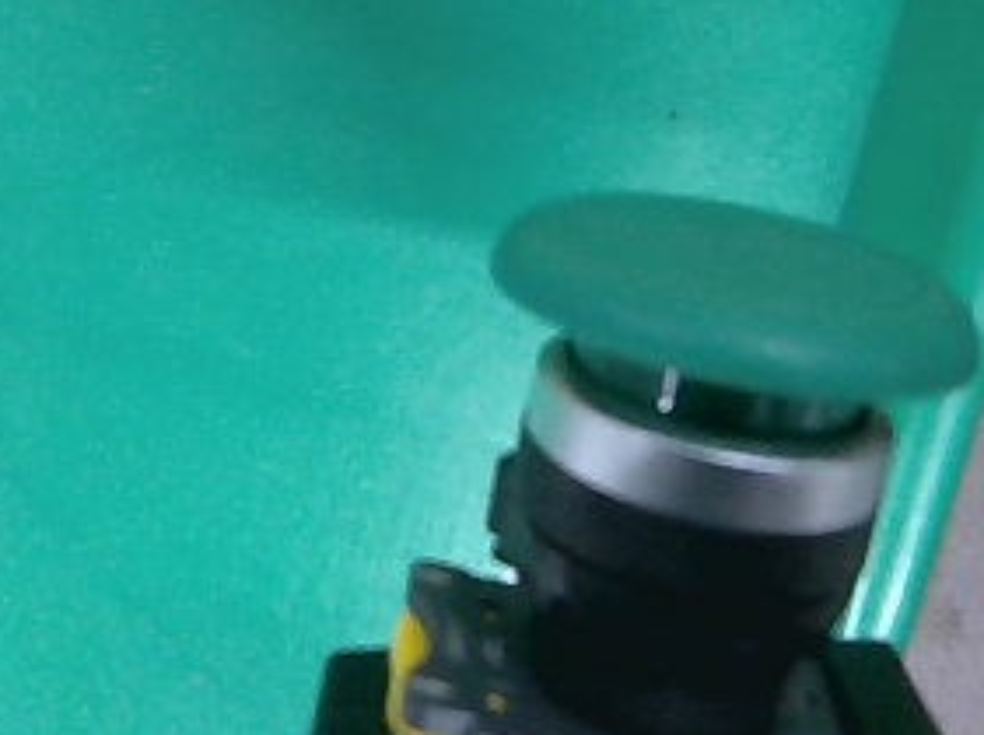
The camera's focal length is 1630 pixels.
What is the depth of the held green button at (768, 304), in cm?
14.2
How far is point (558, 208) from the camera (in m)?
0.156
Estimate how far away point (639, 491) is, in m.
0.129
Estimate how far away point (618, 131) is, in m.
0.242
